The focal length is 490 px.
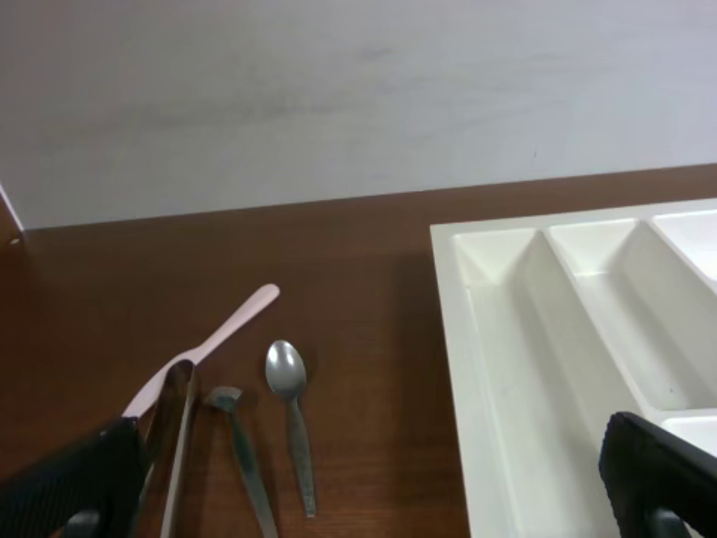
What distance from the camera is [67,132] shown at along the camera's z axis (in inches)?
24.11

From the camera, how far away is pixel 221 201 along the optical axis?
0.64 meters

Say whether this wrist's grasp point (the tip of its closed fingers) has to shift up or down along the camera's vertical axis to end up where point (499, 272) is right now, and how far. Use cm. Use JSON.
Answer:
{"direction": "up", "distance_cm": 3.1}

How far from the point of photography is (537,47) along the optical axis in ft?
1.68

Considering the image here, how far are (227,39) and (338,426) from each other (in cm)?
44.1

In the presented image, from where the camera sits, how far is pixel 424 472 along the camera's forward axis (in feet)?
0.90

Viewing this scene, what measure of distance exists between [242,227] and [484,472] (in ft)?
1.49

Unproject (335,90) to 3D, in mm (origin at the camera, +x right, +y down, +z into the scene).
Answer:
(-26, -204, 556)

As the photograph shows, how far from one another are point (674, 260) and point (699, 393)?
101 mm

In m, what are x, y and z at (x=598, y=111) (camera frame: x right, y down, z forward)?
(0.273, -0.180, 0.540)

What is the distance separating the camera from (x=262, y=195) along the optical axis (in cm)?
63.2

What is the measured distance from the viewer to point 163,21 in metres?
0.54

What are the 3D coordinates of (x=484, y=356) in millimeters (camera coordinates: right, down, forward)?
(91, 63, 348)

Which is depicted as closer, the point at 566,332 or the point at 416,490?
the point at 416,490

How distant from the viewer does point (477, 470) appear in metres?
0.21

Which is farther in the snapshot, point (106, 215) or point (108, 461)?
point (106, 215)

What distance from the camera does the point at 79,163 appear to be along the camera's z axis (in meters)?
0.63

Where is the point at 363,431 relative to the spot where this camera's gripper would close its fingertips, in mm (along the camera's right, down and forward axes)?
(1, 69, 212)

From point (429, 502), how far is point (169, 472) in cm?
16.0

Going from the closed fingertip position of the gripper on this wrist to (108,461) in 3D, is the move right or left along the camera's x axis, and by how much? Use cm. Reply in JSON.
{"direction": "left", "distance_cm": 4.6}

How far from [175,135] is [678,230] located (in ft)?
1.80

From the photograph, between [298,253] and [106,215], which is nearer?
[298,253]

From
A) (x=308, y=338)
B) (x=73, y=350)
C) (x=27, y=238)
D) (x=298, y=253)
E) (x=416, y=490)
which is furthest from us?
(x=27, y=238)

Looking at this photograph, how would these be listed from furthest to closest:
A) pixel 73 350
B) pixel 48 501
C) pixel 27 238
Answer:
1. pixel 27 238
2. pixel 73 350
3. pixel 48 501

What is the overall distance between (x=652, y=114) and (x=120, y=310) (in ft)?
1.99

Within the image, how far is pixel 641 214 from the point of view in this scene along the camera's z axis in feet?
1.28

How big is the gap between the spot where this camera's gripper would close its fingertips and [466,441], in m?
0.14
